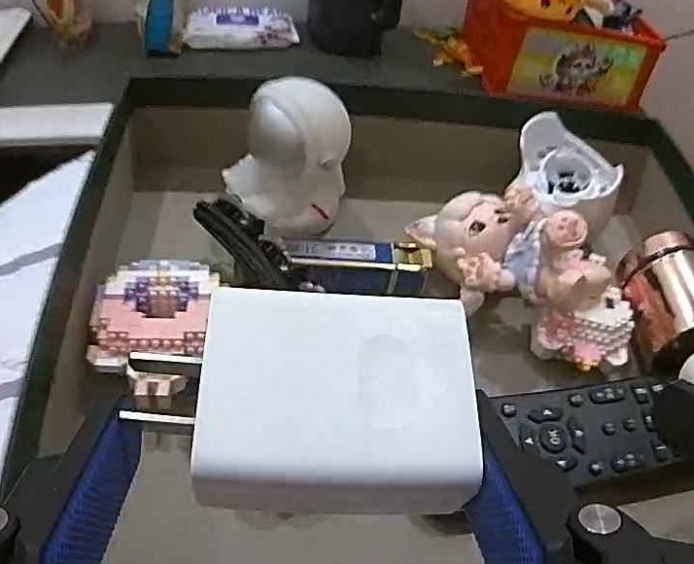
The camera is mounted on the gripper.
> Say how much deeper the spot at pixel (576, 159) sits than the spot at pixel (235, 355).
166 mm
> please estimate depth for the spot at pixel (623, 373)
248 mm
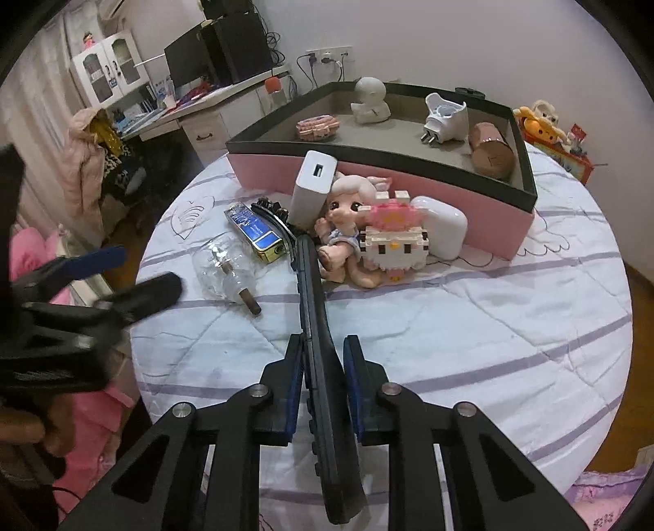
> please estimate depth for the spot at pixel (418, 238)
143 mm
